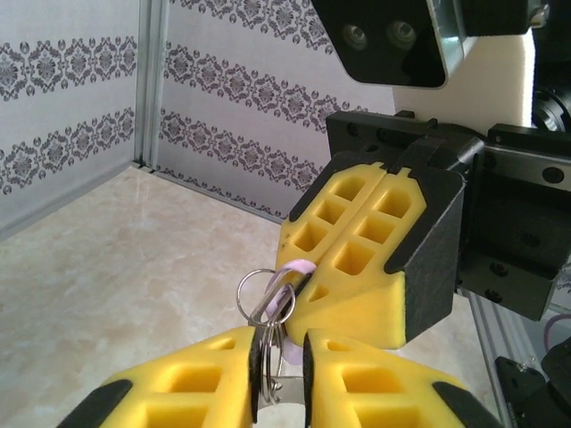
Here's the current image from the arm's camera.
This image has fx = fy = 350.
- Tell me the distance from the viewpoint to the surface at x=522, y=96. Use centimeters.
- The surface at x=522, y=96 sits about 11.7 cm away.
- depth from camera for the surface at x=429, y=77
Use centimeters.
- Its depth is about 11.0 cm.
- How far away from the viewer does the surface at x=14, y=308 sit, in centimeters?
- 40.2 cm or so.
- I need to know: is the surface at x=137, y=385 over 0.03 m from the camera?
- yes
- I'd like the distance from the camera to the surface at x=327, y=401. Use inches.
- About 2.3 in from the camera.
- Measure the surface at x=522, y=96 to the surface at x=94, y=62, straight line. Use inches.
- Somewhere around 24.8 in.
